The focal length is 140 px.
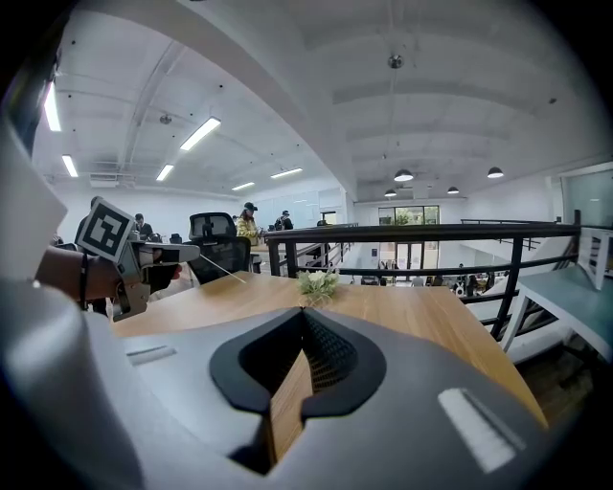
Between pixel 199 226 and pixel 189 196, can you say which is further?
pixel 189 196

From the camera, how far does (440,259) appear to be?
592.7 cm

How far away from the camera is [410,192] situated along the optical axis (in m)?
5.579

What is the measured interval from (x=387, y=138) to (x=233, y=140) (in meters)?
4.585

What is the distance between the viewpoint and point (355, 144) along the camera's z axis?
3948 mm

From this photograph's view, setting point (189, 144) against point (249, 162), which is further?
point (249, 162)

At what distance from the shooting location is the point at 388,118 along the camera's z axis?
2.693 meters

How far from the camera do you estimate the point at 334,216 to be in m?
5.454

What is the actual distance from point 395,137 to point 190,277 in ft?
22.567

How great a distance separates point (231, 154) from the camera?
418.2 centimetres

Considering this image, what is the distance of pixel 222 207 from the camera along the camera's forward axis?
6.137 m

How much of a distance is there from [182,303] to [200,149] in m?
5.050

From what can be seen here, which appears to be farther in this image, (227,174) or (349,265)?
(227,174)

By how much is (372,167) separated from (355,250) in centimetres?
362.1

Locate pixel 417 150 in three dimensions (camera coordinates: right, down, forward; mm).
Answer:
(3887, -3106, 3827)

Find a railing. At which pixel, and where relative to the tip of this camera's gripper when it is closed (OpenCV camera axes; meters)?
(421, 232), offset (0.560, -0.088, 0.473)

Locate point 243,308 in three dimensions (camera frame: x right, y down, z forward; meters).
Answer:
(-0.237, 0.265, 0.496)

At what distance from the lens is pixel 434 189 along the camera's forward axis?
5.084 metres
